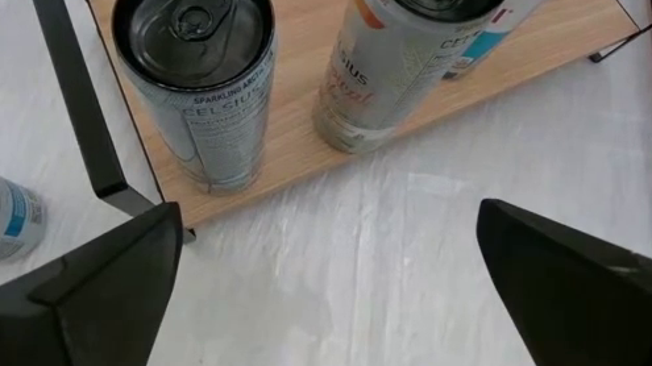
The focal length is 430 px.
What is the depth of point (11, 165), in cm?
31.9
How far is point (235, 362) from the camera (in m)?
0.291
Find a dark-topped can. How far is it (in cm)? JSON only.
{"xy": [192, 13], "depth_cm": 14.7}
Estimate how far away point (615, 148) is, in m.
0.366
